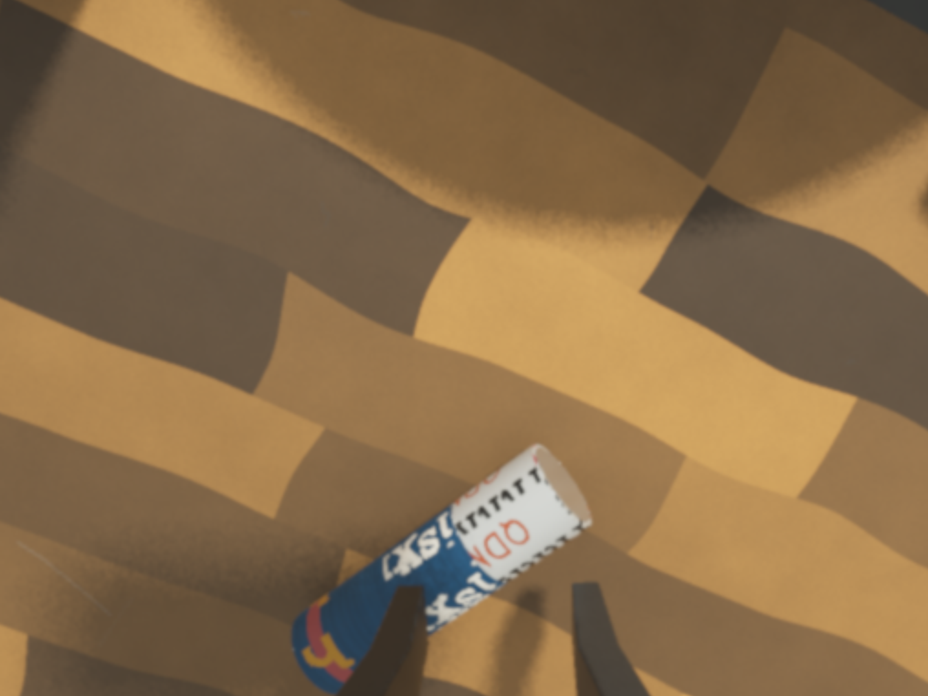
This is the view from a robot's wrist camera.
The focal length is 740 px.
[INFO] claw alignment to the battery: 1.1 cm to the left / 0.6 cm up.
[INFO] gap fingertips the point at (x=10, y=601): 12.4 cm.
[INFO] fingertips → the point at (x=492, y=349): 5.5 cm.
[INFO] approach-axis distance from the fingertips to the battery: 0.9 cm.
